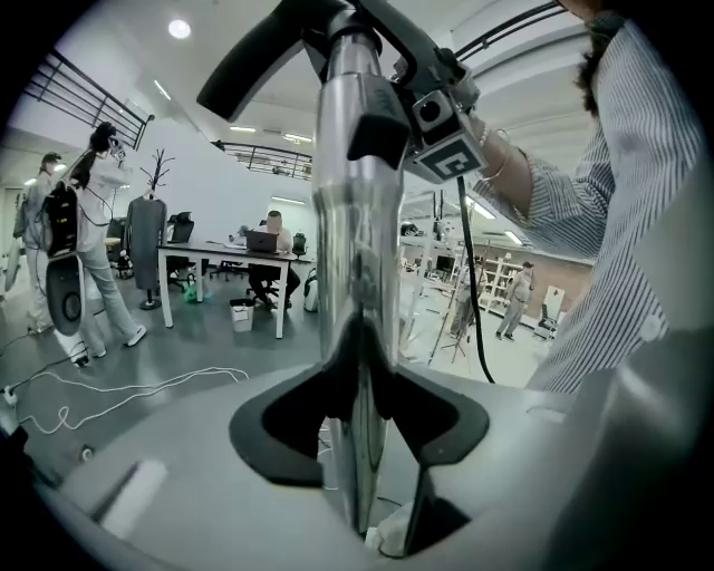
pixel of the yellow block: not in the image
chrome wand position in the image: (355, 258)
